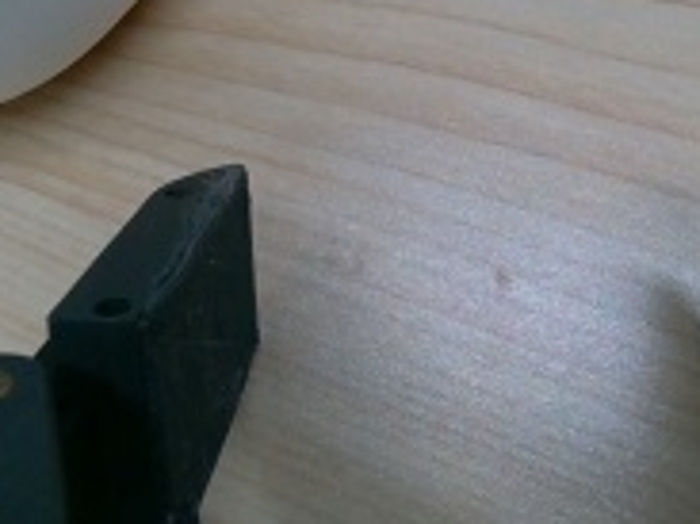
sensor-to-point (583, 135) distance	0.119 meters
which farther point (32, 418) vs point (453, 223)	point (453, 223)
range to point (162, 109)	0.125 meters
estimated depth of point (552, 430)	0.101 meters
